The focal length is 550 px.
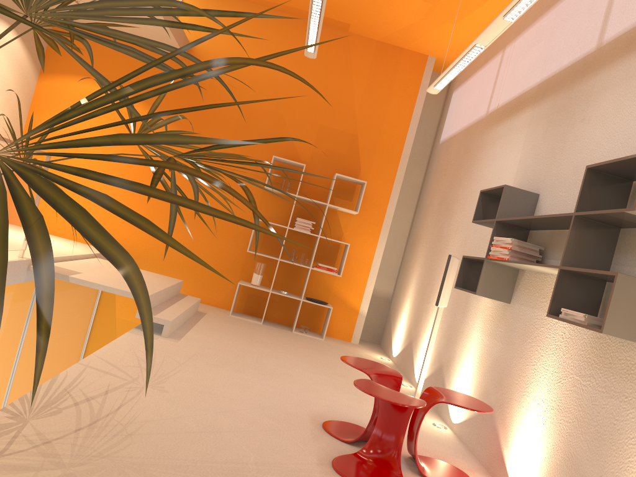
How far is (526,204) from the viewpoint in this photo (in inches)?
150

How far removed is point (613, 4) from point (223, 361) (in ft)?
12.3

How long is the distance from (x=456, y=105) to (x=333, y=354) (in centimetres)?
341

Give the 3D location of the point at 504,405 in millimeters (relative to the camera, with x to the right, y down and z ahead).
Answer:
(1185, 1058, 3496)

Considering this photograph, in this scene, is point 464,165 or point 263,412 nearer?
point 263,412

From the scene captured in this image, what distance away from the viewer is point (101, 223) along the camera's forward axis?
6.90 metres

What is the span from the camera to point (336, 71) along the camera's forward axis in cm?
707

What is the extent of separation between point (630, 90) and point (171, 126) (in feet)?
17.5

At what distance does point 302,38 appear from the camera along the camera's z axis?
23.1ft

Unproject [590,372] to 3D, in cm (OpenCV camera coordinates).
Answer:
(134, 66, 271)

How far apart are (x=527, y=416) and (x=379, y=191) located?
4.27 m

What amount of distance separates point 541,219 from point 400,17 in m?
3.92

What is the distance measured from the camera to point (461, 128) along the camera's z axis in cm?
632

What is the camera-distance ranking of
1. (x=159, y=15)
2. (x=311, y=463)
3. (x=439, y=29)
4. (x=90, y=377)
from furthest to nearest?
(x=439, y=29), (x=90, y=377), (x=311, y=463), (x=159, y=15)

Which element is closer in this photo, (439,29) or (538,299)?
(538,299)

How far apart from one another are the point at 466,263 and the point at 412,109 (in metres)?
3.42

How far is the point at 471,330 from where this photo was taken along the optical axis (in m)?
4.38

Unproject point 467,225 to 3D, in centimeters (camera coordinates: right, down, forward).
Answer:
(140, -13, 516)

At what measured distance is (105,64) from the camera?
22.6 ft

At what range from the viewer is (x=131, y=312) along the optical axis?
6.93m

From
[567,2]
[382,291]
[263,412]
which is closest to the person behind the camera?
[263,412]

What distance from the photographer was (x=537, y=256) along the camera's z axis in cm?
344
